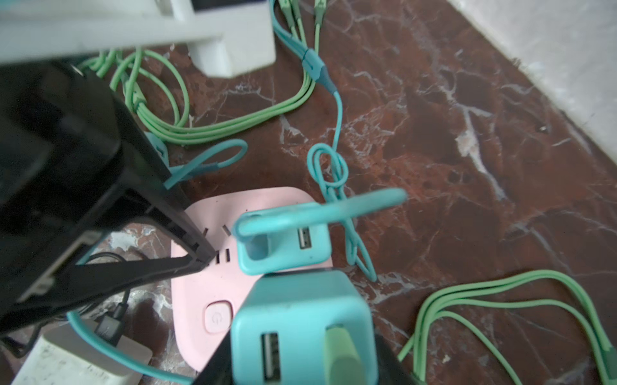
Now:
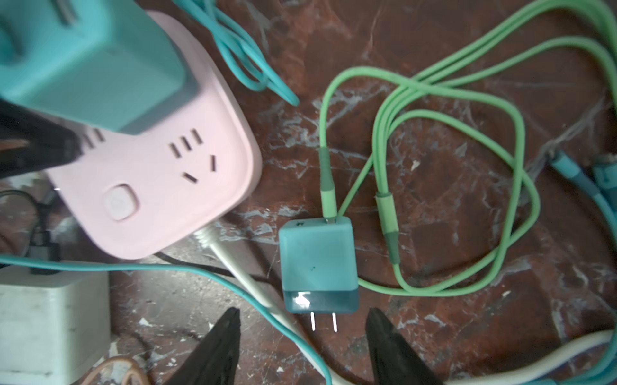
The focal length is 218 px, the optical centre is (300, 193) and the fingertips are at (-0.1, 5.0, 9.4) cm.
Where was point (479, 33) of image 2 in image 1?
[503, 274]
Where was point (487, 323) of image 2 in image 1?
out of view
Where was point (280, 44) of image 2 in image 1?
[365, 224]
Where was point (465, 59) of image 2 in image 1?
[492, 289]
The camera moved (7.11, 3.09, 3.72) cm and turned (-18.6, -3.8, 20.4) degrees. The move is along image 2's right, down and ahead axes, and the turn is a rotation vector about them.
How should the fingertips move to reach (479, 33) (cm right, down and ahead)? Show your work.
In image 1: (503, 274)
Lens distortion: small, but non-square pixels can throw off triangulation
Estimated depth ≈ 12.7 cm
Right of the camera ≈ 10.5 cm
Down from the camera ≈ -8.8 cm
Offset = (right, down, depth) - fingertips = (10.5, -8.8, 12.7) - (-0.1, 5.0, 9.4) = (10.6, -13.8, 3.3) cm
Would closing now pinch that exact spot? no
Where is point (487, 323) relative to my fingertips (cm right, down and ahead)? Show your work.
In image 1: out of view, so can't triangulate
Estimated depth ≈ 14.6 cm
Right of the camera ≈ 12.6 cm
Down from the camera ≈ 8.2 cm
Offset = (right, down, depth) - fingertips = (12.6, 8.2, 14.6) - (-0.1, 5.0, 9.4) = (12.7, 3.2, 5.2) cm
Would closing now pinch that exact spot? no
